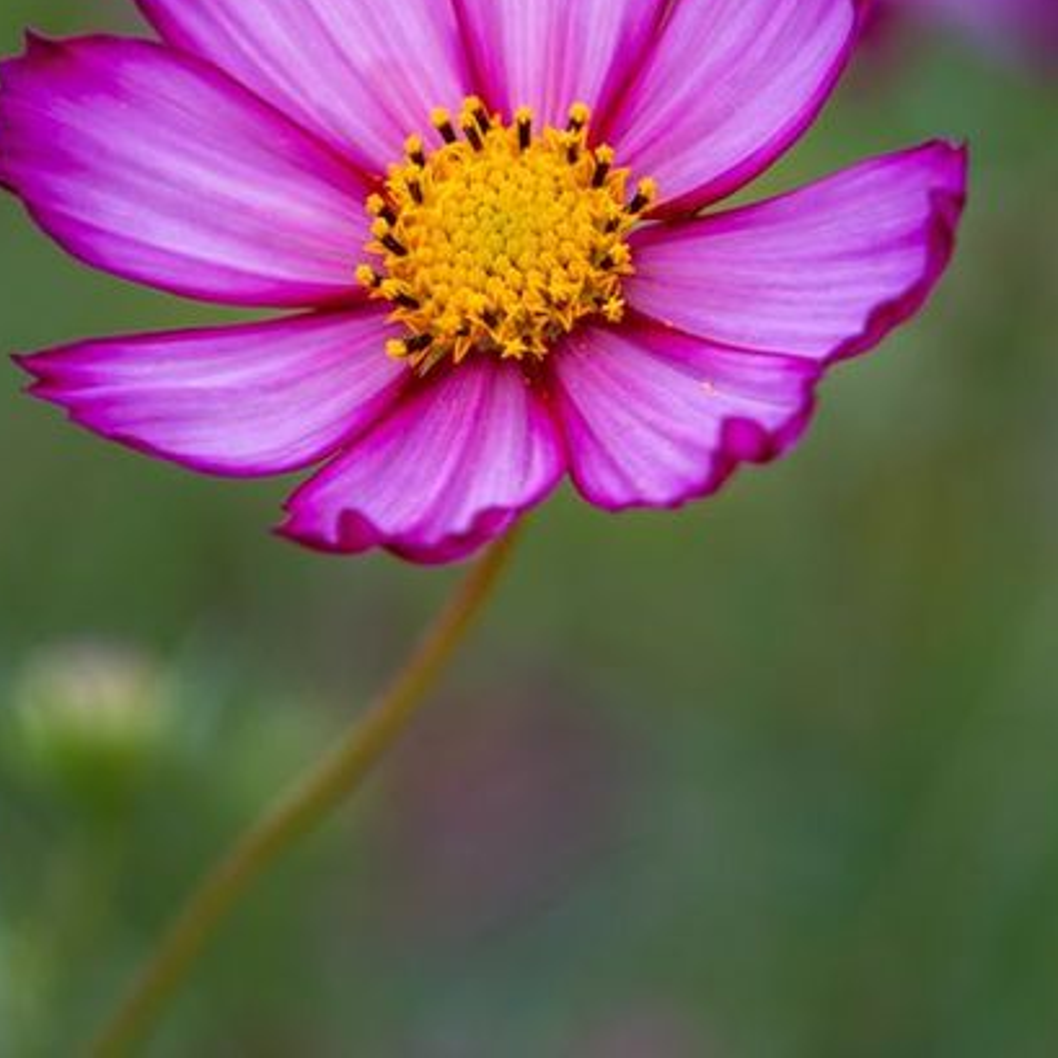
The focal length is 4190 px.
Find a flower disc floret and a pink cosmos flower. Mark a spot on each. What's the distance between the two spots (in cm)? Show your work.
Flower disc floret: pixel (500, 236), depth ≈ 29.0 cm
Pink cosmos flower: pixel (464, 148), depth ≈ 29.1 cm
Difference in the image plane ≈ 0.7 cm
Depth difference = 29.1 − 29.0 = 0.1 cm
Straight-line distance = √(difference in the image plane² + depth difference²) = √(0.7² + 0.1²) = 0.7 cm
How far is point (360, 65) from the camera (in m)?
0.29
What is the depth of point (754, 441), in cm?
24.5
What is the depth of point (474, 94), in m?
0.29
